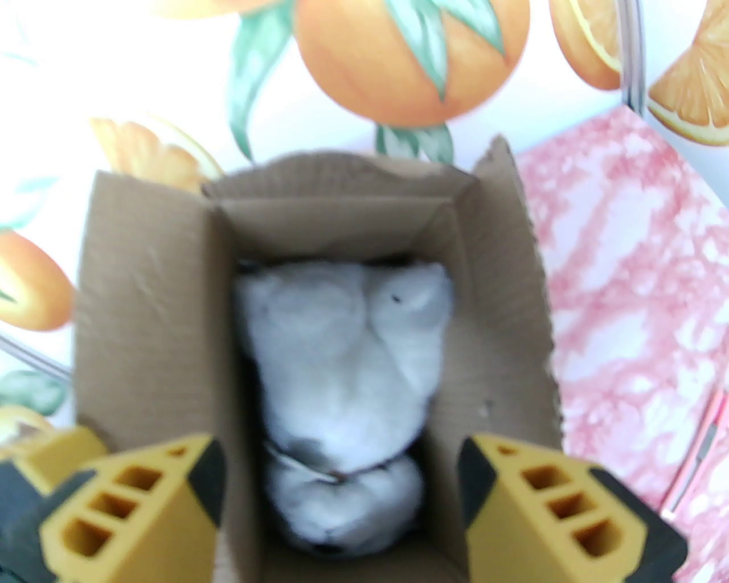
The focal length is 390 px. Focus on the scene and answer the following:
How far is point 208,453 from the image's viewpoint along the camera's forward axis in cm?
8.2

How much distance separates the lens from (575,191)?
0.38 metres

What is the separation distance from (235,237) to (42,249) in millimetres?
436

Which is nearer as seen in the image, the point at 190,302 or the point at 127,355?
the point at 127,355

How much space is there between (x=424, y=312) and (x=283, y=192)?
9.7 cm

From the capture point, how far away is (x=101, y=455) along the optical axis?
10.4cm

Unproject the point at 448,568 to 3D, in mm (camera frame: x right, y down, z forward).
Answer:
(64, 178, 165)

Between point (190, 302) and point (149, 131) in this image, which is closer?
point (190, 302)

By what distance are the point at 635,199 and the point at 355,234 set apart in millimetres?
369

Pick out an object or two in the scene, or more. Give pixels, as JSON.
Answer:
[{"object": "blurry white plush", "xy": [342, 353]}]

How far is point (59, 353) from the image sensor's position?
1.974 ft

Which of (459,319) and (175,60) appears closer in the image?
(459,319)

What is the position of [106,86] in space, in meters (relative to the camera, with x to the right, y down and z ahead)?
(-0.239, -0.190, 0.289)

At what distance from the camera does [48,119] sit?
28.6cm

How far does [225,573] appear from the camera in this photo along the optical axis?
0.12 metres

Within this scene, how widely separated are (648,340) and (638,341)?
0.47 inches

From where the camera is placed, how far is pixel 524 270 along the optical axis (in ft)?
0.46

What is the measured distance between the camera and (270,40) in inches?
12.01
